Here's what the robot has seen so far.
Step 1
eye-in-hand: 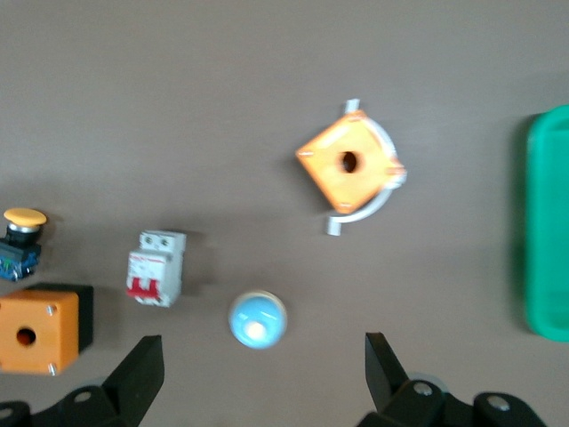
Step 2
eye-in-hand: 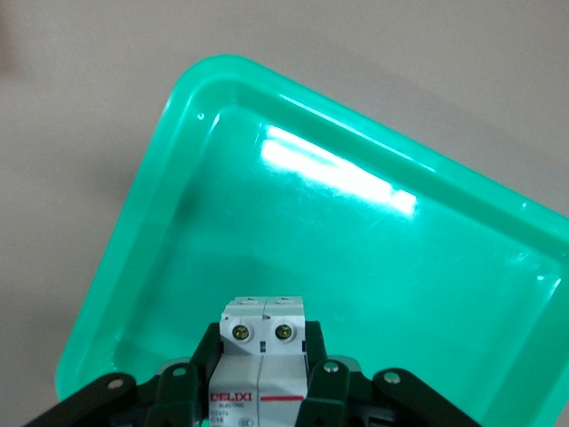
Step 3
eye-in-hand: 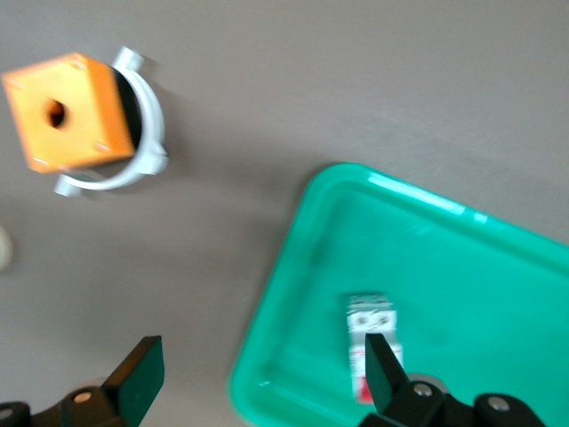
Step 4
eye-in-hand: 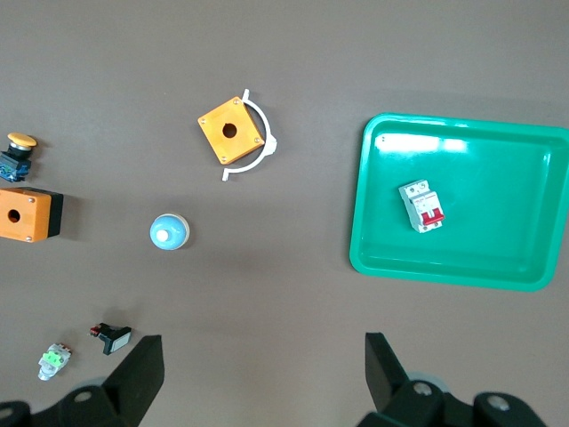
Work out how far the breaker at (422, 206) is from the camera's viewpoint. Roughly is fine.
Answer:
Roughly 51 cm.
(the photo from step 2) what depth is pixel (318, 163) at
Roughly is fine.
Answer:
Roughly 24 cm.
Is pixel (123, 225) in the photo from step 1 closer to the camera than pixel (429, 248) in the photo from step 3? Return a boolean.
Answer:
False
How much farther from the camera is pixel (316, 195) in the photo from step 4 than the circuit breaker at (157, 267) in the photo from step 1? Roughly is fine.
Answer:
23 cm.
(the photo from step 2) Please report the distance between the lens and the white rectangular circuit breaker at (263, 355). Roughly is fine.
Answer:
Roughly 14 cm.
